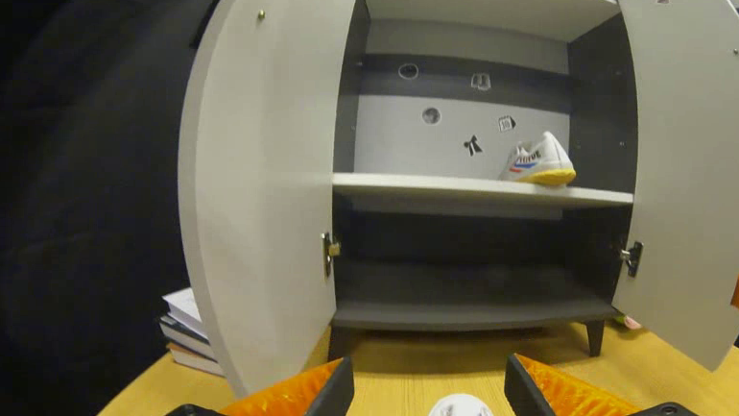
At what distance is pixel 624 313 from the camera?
1.025ft

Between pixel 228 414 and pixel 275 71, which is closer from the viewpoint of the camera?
pixel 228 414

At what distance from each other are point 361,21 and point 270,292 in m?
0.553

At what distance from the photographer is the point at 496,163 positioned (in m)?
0.619

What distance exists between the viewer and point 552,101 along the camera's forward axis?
1.879 ft

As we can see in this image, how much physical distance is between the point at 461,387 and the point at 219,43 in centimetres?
50.4

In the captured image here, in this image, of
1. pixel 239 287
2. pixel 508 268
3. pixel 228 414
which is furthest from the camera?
pixel 508 268

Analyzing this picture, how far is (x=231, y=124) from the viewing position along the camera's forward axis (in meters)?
0.171

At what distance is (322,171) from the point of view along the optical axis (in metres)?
0.359

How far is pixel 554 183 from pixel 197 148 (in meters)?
0.381

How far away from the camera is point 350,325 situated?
0.375 metres

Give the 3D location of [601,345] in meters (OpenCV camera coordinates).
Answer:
(0.372, 0.259, 0.350)

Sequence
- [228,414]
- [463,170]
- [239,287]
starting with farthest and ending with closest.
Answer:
[463,170] → [239,287] → [228,414]

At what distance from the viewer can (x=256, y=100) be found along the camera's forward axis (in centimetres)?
19.5

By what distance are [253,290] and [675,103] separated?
51.3 cm

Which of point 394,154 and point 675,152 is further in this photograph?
point 394,154

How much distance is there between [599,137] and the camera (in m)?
0.442

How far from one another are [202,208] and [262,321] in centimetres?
11.1

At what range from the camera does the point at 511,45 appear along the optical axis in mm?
562

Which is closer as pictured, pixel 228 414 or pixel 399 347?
pixel 228 414

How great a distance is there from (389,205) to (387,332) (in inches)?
11.04

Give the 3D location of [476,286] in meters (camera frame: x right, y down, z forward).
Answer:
(0.173, 0.148, 0.467)

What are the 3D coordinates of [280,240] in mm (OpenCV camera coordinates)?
(-76, 30, 253)
